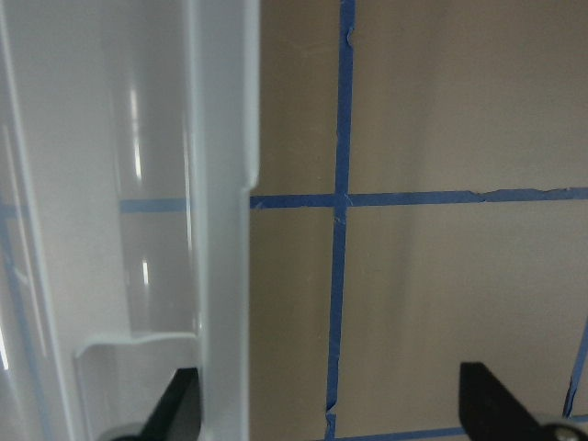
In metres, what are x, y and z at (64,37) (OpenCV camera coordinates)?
(-0.145, -0.115, 0.266)

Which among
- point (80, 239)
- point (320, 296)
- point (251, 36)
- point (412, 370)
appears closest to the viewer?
point (251, 36)

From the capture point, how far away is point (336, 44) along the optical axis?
11.24 inches

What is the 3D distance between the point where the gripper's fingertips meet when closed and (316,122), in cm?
19.0

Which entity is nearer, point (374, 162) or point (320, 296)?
point (374, 162)

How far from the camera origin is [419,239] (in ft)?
1.12

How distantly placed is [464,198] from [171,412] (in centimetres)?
28.2

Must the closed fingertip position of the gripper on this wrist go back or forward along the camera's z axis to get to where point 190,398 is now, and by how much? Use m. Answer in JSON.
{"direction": "back", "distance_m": 0.029}

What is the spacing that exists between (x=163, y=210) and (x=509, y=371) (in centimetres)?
34.2

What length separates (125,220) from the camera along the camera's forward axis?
0.31 meters

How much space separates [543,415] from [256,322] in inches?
12.12

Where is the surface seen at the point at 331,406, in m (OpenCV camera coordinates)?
(0.032, 0.169, 0.389)

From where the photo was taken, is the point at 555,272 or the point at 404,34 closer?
the point at 404,34

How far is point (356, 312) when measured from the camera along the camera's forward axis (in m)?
0.36

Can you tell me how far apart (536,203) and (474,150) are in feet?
0.24

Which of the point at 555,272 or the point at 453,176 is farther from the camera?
the point at 555,272

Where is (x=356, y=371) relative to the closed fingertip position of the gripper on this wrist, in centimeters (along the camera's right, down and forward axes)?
(4.1, 7.6, 21.8)

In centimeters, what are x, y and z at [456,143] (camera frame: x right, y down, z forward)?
(11.9, -5.7, 31.8)

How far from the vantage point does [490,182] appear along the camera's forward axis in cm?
33.1

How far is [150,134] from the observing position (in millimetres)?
292

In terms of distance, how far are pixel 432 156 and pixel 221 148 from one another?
155 mm

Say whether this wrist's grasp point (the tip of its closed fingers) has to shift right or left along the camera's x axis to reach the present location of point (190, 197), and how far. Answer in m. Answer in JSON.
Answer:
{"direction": "left", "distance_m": 0.088}

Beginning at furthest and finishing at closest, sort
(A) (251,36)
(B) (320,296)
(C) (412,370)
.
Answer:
(C) (412,370), (B) (320,296), (A) (251,36)

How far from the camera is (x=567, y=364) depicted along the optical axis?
1.324 ft

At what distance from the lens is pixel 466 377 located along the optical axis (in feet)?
0.46

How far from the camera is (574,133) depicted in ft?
1.07
